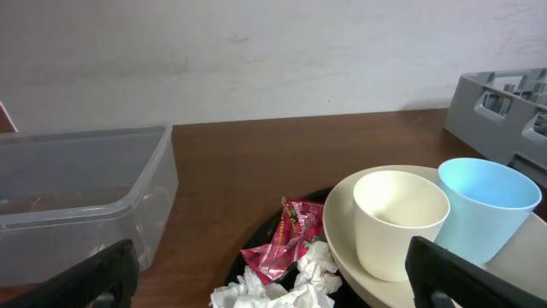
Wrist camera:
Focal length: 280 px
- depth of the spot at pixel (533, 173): 38.0 cm
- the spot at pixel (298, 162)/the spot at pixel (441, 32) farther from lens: The spot at pixel (441, 32)
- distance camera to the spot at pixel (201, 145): 53.9 cm
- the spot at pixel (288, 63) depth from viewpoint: 57.8 cm
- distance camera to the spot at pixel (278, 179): 43.1 cm
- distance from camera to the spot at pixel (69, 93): 58.4 cm
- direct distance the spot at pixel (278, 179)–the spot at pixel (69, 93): 49.6 cm
